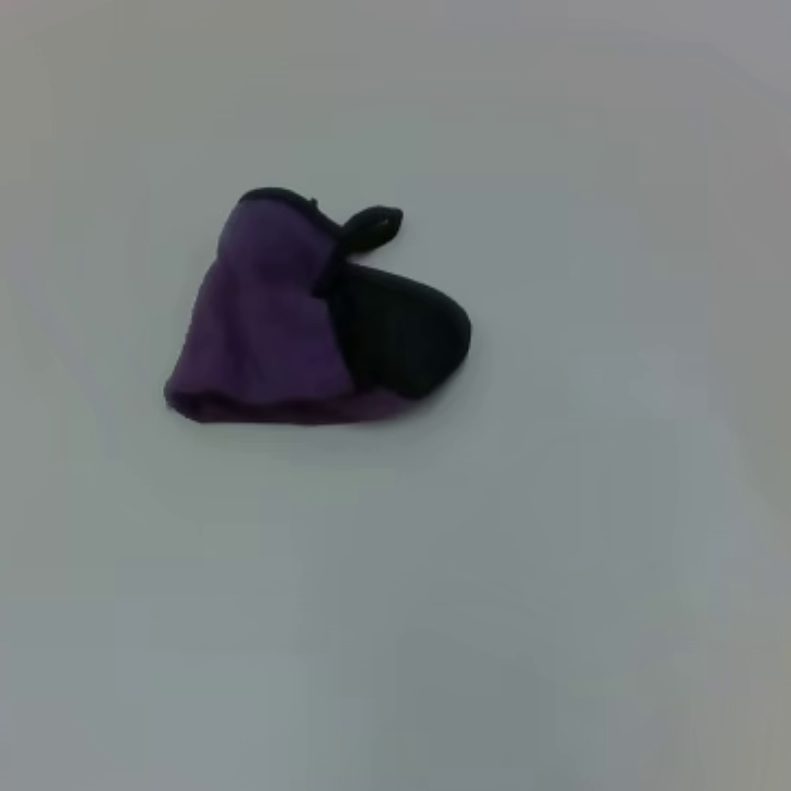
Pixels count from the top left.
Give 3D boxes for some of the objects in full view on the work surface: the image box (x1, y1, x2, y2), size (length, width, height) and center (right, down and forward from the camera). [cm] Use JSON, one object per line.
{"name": "purple and black cloth", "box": [166, 190, 471, 425], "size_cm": [13.6, 12.0, 2.7], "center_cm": [-4.1, -4.0, 61.5]}

